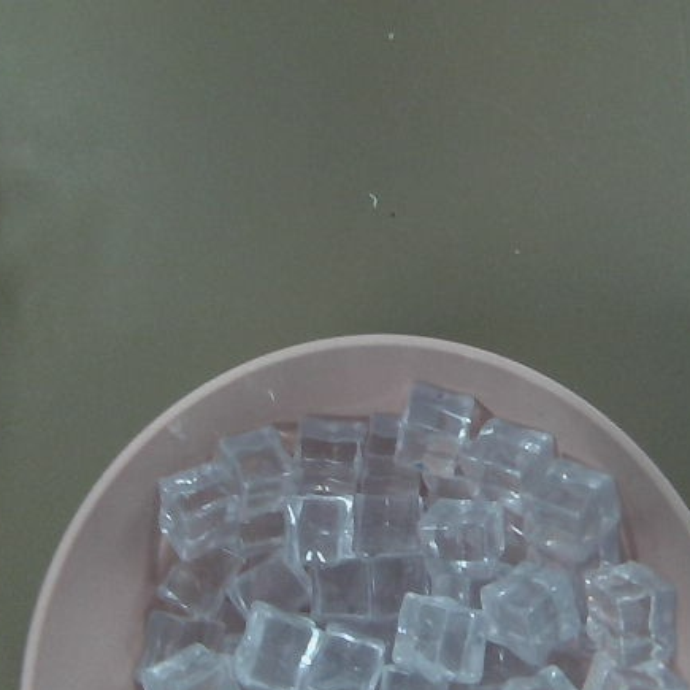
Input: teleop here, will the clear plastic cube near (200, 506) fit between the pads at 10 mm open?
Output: no
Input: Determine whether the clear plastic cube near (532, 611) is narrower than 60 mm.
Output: yes
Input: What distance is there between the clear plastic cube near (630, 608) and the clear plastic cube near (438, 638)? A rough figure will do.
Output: 61 mm
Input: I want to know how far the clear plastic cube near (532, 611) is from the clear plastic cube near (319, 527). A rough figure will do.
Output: 75 mm
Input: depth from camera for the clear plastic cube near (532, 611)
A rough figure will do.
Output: 238 mm
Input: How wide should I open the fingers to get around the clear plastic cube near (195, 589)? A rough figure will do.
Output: 19 mm
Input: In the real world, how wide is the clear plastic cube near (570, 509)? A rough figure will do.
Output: 30 mm
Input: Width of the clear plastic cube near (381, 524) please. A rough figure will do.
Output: 22 mm
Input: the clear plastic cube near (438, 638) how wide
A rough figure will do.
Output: 28 mm
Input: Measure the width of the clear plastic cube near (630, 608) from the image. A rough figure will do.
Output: 26 mm
